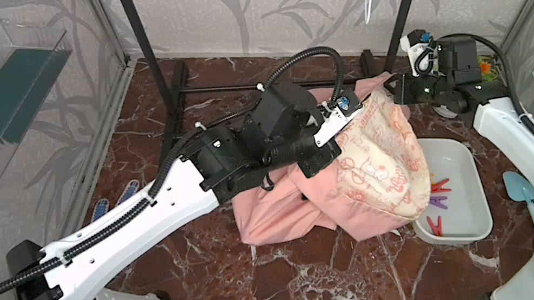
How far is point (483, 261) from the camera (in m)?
0.845
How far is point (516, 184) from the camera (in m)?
0.955
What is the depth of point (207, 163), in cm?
46.7
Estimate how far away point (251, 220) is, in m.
0.700
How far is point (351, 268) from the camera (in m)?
0.837
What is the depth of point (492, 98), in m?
0.620
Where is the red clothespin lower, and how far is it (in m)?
(435, 228), 0.879 m
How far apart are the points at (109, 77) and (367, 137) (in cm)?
84.5
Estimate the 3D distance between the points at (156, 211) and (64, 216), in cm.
69.3
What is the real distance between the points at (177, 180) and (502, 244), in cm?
75.9
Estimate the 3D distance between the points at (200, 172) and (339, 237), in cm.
52.4
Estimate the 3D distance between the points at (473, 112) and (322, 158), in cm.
25.1
